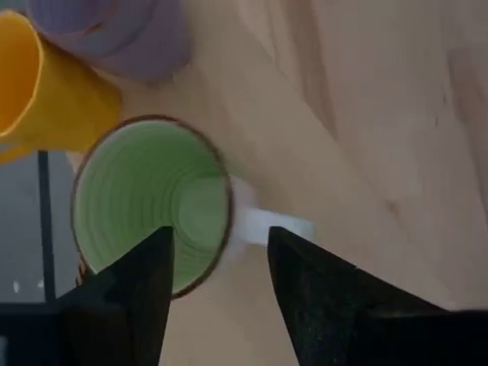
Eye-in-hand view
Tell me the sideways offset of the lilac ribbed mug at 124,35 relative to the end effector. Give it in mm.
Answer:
left by 53 millimetres
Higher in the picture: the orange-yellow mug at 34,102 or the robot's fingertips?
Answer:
the orange-yellow mug at 34,102
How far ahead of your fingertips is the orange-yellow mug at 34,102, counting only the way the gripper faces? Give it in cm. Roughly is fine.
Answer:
10 centimetres
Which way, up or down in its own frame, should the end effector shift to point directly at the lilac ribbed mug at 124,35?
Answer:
up
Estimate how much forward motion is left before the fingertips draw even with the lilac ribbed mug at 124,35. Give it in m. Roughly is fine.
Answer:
0.11 metres
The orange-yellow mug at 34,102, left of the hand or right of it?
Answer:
left
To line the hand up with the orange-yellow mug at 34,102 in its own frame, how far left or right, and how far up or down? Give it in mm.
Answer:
left by 108 millimetres / up by 36 millimetres
